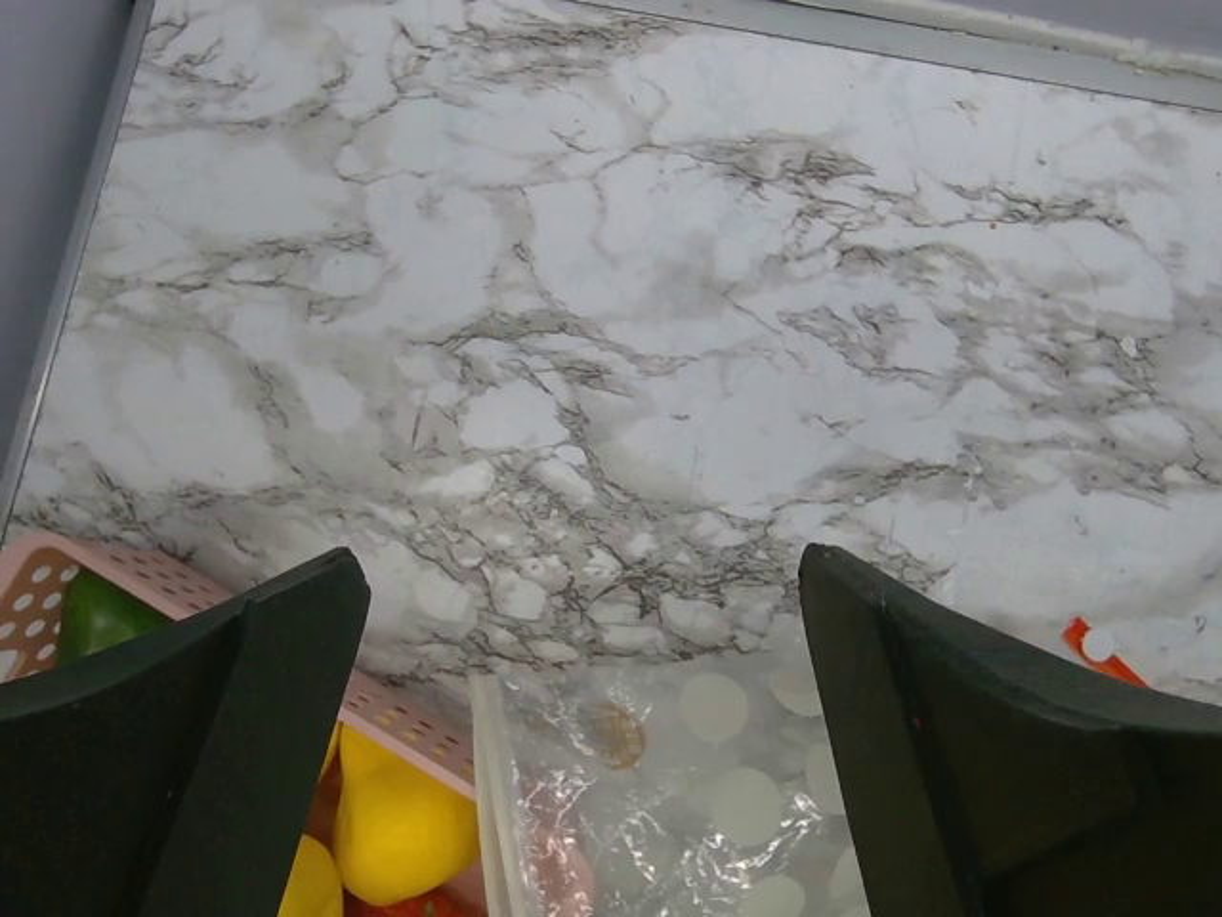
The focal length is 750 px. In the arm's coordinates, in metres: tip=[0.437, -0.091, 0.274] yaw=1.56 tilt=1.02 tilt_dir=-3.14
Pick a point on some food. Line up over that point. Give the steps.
Food: at (100, 619)
Where the gripper would land: (612, 571)
Error right in the picture ≈ -0.237 m
Error up in the picture ≈ -0.022 m
Picture right, in the arm's axes = (cos(yaw), sin(yaw)) = (cos(1.56), sin(1.56)) = (0.011, 1.000)
Picture up, in the arm's axes = (-sin(yaw), cos(yaw)) = (-1.000, 0.011)
Move = error right × picture right + error up × picture up = -0.237 × (0.011, 1.000) + (-0.022) × (-1.000, 0.011) = (0.019, -0.237) m
New position = tip + move = (0.437, -0.091) + (0.019, -0.237) = (0.456, -0.328) m
Distance to move = √(0.019² + (-0.237)²) = 0.238 m
Already lined up (within 0.02 m)? 0.238 ≥ 0.02, so no
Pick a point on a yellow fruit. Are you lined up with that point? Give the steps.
Yellow fruit: at (405, 830)
Where the gripper would land: (612, 571)
Error right in the picture ≈ -0.087 m
Error up in the picture ≈ -0.109 m
Picture right, in the arm's axes = (cos(yaw), sin(yaw)) = (cos(1.56), sin(1.56)) = (0.011, 1.000)
Picture up, in the arm's axes = (-sin(yaw), cos(yaw)) = (-1.000, 0.011)
Move = error right × picture right + error up × picture up = -0.087 × (0.011, 1.000) + (-0.109) × (-1.000, 0.011) = (0.108, -0.088) m
New position = tip + move = (0.437, -0.091) + (0.108, -0.088) = (0.545, -0.179) m
Distance to move = √(0.108² + (-0.088)²) = 0.139 m
Lined up (within 0.02 m)? 0.139 ≥ 0.02, so no
